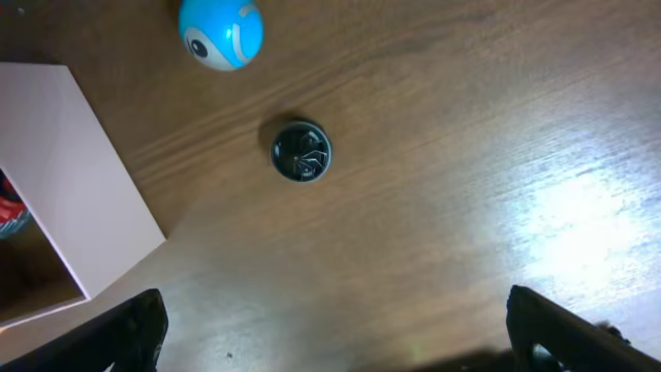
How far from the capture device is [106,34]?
0.292 metres

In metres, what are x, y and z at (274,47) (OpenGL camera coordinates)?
(-0.045, 0.116, -0.280)

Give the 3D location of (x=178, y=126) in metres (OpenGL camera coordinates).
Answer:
(-0.139, 0.054, -0.311)

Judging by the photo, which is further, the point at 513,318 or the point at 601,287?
the point at 601,287

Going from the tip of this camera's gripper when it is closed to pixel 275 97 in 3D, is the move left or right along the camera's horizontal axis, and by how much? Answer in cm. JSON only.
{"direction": "left", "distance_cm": 4.6}

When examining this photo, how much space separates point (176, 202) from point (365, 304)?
219mm

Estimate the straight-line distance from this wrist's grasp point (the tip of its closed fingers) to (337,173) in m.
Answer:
0.218

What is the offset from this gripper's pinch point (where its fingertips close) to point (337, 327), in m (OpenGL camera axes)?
(0.011, -0.118, -0.265)

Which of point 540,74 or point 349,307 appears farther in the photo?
point 349,307

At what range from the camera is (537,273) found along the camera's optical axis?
0.317 meters

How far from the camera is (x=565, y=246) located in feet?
1.003

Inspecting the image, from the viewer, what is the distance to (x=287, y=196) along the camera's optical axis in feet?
1.052

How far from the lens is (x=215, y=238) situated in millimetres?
343

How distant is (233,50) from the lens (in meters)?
0.237

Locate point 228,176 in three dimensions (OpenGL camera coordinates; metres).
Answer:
(-0.094, 0.008, -0.320)

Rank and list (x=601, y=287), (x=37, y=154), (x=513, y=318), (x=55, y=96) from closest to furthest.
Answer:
1. (x=513, y=318)
2. (x=37, y=154)
3. (x=55, y=96)
4. (x=601, y=287)

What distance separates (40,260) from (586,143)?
1.834ft

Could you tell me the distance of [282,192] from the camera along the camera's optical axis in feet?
1.048

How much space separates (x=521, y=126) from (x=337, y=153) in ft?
0.513

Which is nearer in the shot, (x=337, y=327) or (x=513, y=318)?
(x=513, y=318)

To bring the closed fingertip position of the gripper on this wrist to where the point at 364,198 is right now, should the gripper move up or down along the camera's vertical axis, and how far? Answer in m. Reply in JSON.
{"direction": "up", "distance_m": 0.022}

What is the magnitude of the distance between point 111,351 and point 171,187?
0.278 meters

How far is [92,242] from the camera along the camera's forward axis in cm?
26.4

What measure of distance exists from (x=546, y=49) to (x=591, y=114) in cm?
6.6

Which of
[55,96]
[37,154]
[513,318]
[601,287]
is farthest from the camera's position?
[601,287]

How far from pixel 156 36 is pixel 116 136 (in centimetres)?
10.4

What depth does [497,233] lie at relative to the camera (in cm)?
30.9
